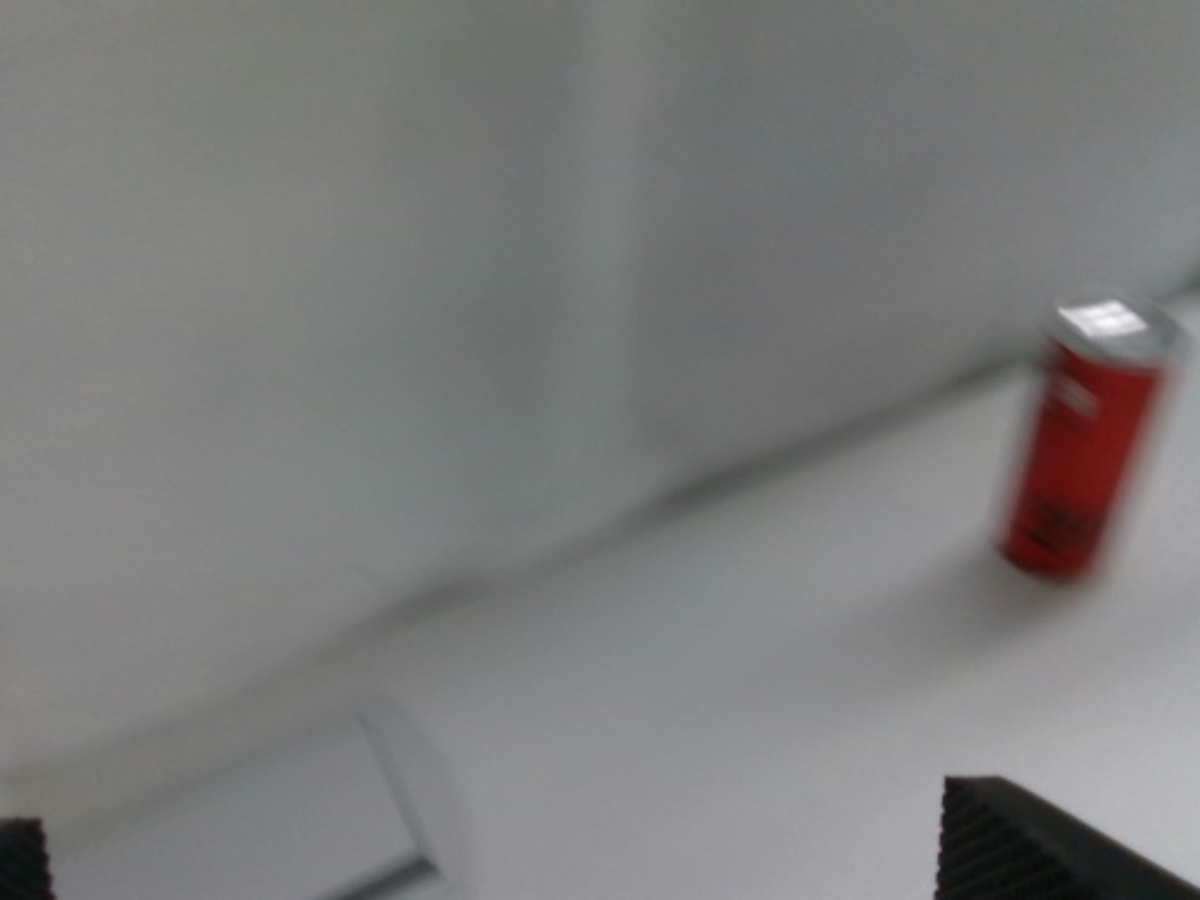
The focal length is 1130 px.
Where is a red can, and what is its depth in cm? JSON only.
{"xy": [1118, 338], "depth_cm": 49.7}
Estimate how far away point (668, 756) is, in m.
0.507
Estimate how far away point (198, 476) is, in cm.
47.8
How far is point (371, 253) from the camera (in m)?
0.448
